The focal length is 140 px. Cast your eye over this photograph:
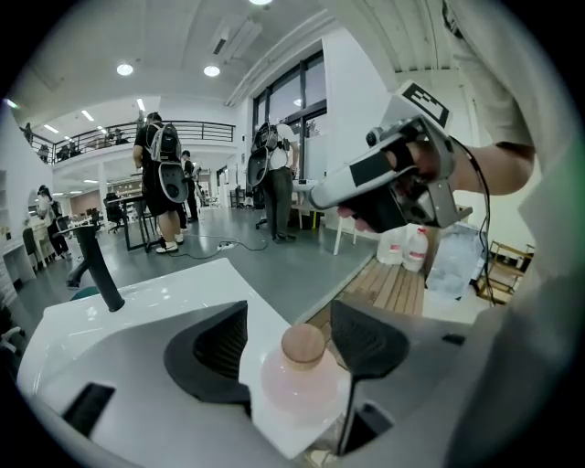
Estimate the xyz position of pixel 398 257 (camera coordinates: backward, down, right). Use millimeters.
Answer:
(-1416, 283, 1295)

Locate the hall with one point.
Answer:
(164, 183)

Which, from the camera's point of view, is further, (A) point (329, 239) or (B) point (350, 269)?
(A) point (329, 239)

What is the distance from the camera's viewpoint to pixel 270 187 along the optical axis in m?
1.781

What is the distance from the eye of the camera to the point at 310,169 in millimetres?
3313

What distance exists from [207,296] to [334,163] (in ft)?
9.107

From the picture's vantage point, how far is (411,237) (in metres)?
1.447

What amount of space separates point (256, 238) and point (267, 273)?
3.100 feet

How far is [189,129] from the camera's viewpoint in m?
3.846

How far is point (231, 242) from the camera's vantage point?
1.824m

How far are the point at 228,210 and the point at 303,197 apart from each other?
362.9 cm

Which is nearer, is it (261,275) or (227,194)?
(261,275)

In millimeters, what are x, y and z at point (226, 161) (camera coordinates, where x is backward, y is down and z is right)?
(-5689, -3403, -3056)

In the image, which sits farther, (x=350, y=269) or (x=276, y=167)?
(x=276, y=167)

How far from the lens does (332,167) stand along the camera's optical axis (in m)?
2.440

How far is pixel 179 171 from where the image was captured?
1247 millimetres

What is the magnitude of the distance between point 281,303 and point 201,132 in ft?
21.514

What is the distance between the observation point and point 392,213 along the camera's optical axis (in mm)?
144

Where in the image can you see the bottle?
[307, 366]
